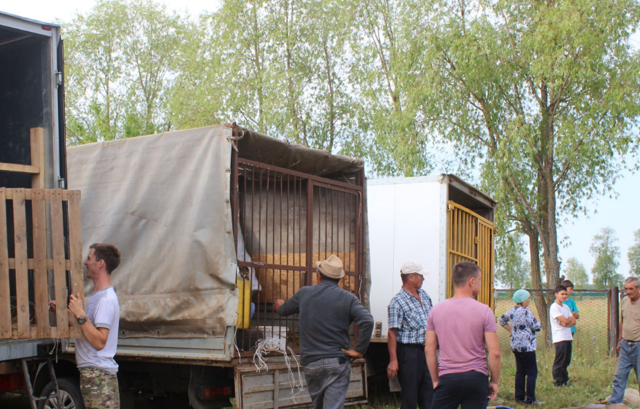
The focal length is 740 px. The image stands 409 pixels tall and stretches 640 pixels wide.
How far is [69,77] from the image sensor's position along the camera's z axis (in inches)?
1067

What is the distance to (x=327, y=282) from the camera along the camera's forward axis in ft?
19.1

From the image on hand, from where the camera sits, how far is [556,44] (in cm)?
1528

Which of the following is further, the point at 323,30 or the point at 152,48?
the point at 152,48

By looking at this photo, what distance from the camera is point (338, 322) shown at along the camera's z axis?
18.8 ft

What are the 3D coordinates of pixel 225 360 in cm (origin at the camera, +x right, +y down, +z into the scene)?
(-74, 122, 571)

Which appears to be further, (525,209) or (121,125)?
(121,125)

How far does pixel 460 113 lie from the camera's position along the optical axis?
1658 cm

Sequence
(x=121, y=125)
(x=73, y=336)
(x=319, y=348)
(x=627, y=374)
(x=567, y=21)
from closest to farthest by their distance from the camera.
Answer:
(x=73, y=336)
(x=319, y=348)
(x=627, y=374)
(x=567, y=21)
(x=121, y=125)

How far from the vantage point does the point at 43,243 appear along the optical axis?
4.63m

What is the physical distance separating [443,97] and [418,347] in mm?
11026

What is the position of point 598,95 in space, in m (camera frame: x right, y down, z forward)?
(5.65, -2.21, 15.55)

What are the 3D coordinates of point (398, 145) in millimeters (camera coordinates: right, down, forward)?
(1805, -1369, 17328)

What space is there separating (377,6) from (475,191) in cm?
1135

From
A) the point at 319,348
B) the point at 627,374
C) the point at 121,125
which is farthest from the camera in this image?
the point at 121,125

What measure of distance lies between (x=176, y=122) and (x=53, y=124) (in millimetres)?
16956

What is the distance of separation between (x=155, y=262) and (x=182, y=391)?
114cm

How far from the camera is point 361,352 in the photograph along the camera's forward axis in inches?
231

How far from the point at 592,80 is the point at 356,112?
742 cm

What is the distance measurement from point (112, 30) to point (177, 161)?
23.5 meters

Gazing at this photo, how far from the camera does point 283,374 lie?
241 inches

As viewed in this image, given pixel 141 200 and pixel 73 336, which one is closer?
pixel 73 336

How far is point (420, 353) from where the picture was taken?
251 inches
